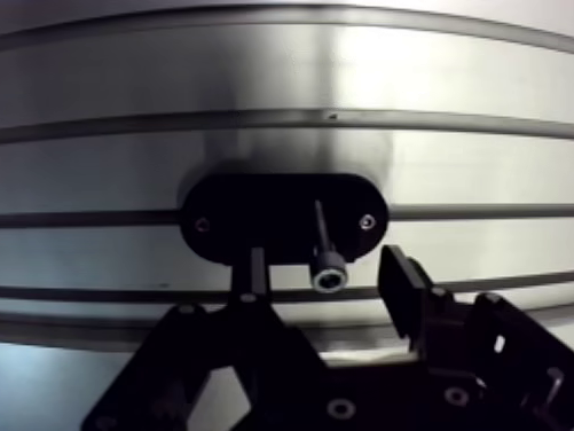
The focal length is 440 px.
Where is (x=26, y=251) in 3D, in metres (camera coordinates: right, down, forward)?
(-0.150, 0.021, 0.223)

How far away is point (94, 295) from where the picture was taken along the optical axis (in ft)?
0.79

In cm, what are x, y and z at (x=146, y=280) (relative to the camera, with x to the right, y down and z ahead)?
(-7.8, 3.6, 23.5)

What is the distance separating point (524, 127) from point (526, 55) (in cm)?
4.1

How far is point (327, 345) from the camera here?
0.841 feet

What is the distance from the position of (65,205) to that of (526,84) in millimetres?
255

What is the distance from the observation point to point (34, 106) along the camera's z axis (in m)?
0.19

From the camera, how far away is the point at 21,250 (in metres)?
0.22

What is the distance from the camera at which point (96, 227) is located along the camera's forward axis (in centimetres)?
22.0

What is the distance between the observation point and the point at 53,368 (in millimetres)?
245

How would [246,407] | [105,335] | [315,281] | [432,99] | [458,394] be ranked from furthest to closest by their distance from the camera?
1. [246,407]
2. [105,335]
3. [432,99]
4. [315,281]
5. [458,394]

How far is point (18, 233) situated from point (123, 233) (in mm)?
66

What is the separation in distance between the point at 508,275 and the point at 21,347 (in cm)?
31.6

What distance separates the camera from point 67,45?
180 millimetres

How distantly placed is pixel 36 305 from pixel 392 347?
0.736ft

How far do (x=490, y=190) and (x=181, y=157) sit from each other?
0.549 ft

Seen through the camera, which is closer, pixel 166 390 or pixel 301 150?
pixel 166 390

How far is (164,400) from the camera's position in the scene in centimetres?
9.3

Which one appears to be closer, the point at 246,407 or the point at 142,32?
the point at 142,32

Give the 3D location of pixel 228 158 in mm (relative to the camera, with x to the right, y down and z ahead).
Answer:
(-28, -27, 211)

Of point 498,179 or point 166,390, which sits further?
point 498,179

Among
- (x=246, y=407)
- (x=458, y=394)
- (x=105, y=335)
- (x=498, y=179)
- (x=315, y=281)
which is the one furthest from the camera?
(x=246, y=407)

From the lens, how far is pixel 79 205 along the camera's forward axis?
0.21m
